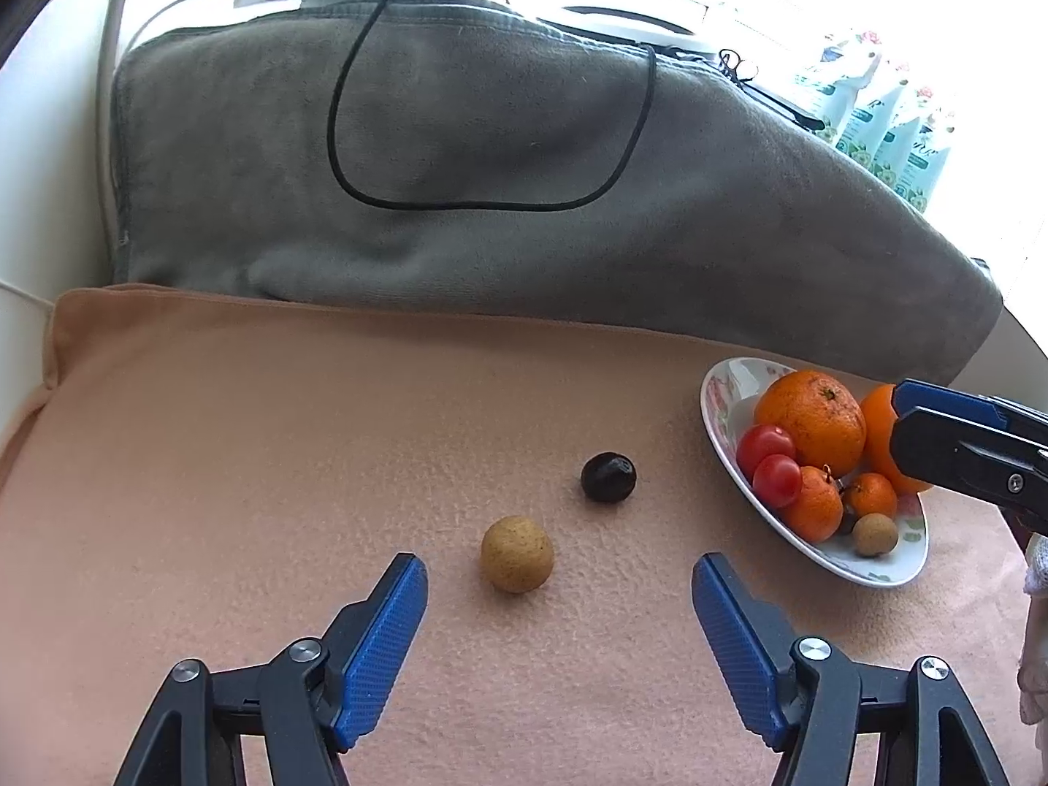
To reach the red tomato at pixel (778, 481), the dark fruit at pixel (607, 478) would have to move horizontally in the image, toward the right.
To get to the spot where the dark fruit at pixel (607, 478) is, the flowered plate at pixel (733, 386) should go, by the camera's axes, 3.5 in to the left, 2.0 in down and 2.8 in back.
